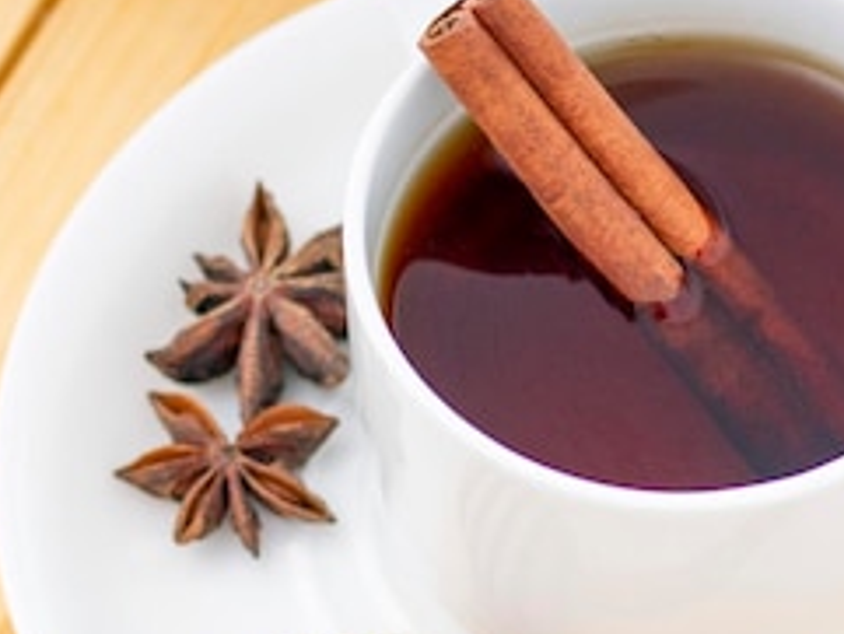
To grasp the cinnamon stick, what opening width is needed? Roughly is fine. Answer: 14 millimetres
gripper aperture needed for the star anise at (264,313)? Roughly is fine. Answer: 24 millimetres
